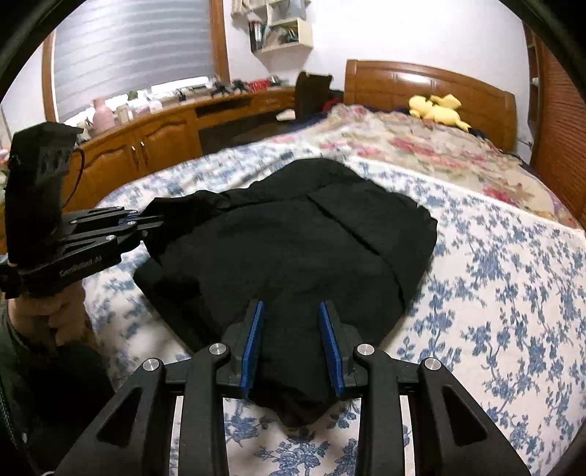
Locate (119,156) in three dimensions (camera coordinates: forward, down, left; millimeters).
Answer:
(794, -418, 775)

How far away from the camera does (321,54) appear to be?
144.1cm

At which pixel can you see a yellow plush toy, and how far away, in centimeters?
(438, 108), 113.0 centimeters

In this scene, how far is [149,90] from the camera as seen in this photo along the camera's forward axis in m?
1.058

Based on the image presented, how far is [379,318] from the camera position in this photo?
14.4 cm

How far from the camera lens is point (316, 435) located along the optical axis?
13.1cm

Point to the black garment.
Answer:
(293, 249)

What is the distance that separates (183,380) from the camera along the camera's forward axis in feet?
0.203

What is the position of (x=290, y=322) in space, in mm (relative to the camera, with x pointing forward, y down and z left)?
(125, 41, -1)

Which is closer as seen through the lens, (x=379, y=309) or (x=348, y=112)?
(x=379, y=309)

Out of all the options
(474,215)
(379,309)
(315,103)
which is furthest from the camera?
(315,103)

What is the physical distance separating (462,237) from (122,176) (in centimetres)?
123.1

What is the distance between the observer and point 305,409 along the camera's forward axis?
96 millimetres

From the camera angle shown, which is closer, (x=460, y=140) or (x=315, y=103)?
(x=460, y=140)

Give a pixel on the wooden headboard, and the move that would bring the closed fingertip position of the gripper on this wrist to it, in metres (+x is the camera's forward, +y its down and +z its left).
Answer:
[421,84], offset (1.063, -1.244, -0.980)

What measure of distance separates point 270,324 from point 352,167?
0.497m

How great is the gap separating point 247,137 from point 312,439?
154.6 centimetres

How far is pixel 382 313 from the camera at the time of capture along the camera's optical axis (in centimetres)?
14.7

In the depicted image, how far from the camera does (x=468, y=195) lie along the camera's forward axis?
1.371ft

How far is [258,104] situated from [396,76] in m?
1.078
